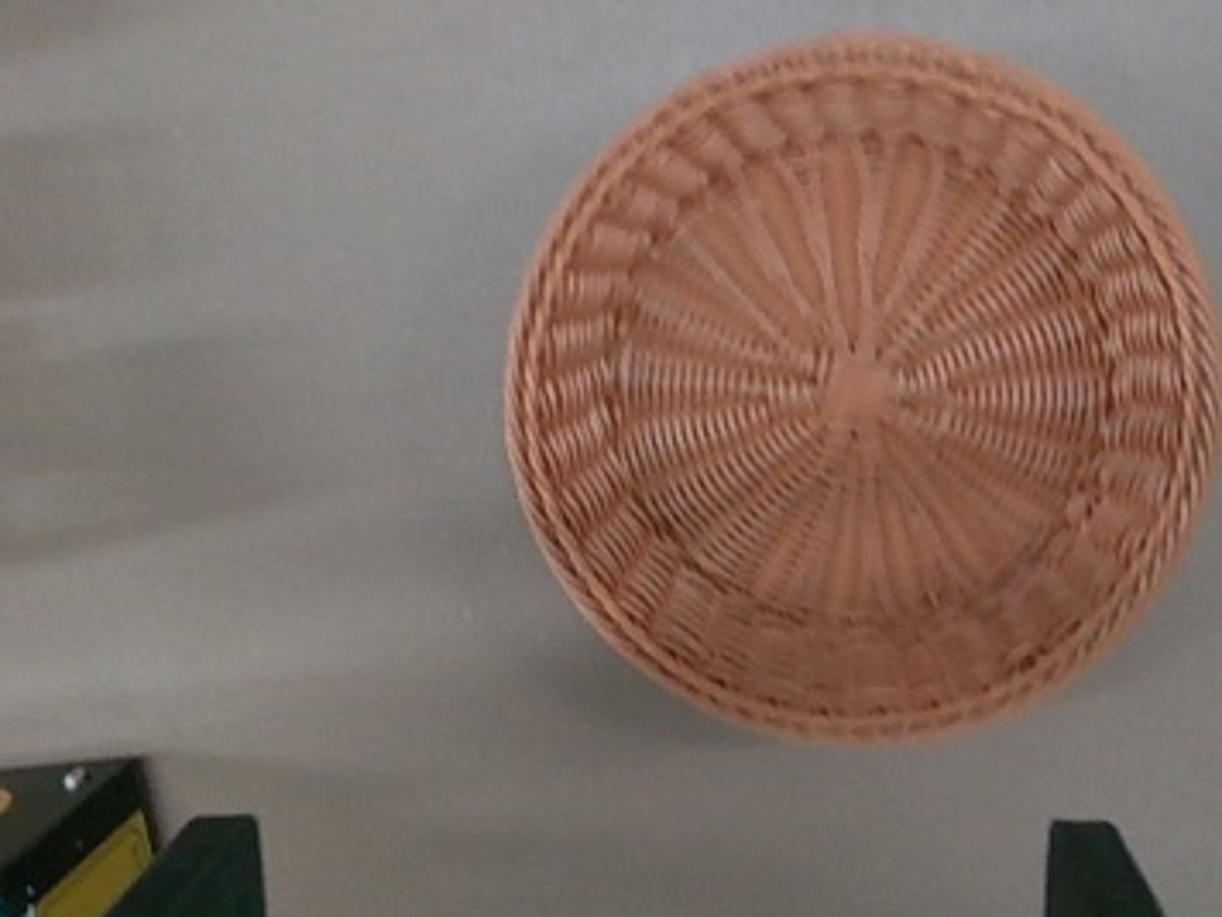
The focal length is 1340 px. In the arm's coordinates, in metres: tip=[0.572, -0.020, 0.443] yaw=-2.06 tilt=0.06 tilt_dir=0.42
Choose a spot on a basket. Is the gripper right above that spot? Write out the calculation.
Basket: pixel (866, 379)
Where the gripper would land: (778, 404)
Error right in the picture ≈ 0.039 m
Error up in the picture ≈ 0.012 m
Picture right, in the arm's axes = (cos(yaw), sin(yaw)) = (cos(-2.06), sin(-2.06)) = (-0.470, -0.883)
Picture up, in the arm's axes = (-sin(yaw), cos(yaw)) = (0.883, -0.470)
Move = error right × picture right + error up × picture up = 0.039 × (-0.470, -0.883) + 0.012 × (0.883, -0.470) = (-0.008, -0.040) m
Goal = tip + move = (0.572, -0.020) + (-0.008, -0.040) = (0.564, -0.060) m
Distance to move = √((-0.008)² + (-0.040)²) = 0.041 m
Lined up (within 0.02 m)? 0.041 ≥ 0.02, so no
